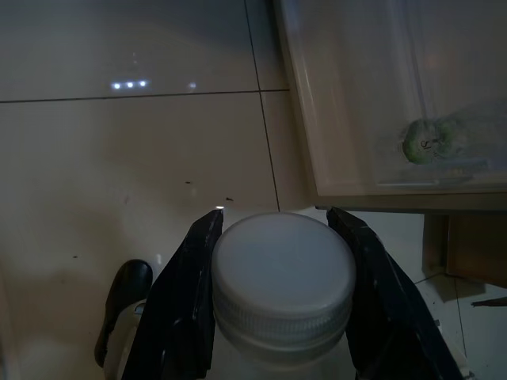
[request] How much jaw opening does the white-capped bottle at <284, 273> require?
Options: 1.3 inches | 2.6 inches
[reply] 1.3 inches
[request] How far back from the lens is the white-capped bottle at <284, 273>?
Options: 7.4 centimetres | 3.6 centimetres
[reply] 7.4 centimetres
